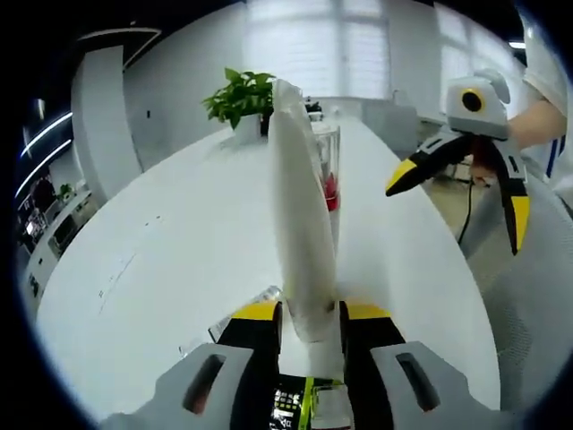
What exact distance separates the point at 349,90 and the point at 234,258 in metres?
2.13

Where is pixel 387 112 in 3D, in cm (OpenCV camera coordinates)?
(60.4, -78.9, 112.8)

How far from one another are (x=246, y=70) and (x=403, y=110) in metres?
1.69

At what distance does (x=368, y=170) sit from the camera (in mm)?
447

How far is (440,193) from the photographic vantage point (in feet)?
5.51

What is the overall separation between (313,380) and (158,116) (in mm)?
3128

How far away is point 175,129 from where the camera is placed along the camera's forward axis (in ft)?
6.34

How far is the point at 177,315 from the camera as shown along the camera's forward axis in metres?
0.17

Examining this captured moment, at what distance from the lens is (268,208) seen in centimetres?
33.9

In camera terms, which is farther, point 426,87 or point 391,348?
point 426,87

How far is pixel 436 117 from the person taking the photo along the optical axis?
64.32 inches

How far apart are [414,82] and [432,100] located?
309mm

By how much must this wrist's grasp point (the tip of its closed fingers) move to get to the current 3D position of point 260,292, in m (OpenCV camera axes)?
(-0.048, 0.032, 0.079)

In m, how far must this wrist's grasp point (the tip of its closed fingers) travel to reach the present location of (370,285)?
0.11

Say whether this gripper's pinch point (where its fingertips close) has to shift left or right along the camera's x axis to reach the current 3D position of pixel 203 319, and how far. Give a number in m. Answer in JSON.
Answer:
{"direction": "left", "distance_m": 0.112}

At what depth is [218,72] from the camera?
153.4 centimetres

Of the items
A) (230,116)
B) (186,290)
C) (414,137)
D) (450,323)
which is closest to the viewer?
(450,323)

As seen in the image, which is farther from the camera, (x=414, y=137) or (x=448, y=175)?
(x=448, y=175)

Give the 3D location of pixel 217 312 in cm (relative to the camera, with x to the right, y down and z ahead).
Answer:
(-9.9, 10.4, 18.0)

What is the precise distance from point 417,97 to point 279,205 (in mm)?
2429

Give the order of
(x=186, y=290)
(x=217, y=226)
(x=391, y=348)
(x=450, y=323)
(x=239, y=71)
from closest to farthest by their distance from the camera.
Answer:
(x=391, y=348) < (x=450, y=323) < (x=186, y=290) < (x=217, y=226) < (x=239, y=71)

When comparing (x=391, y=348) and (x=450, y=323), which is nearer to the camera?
(x=391, y=348)

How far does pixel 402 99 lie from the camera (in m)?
1.61

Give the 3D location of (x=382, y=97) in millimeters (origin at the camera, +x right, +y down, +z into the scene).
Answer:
(879, -1386, 1672)

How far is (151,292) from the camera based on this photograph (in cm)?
19.1

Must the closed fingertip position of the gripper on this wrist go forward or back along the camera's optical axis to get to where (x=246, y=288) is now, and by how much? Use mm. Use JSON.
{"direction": "forward", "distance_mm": 84}

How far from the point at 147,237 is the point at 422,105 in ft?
8.36
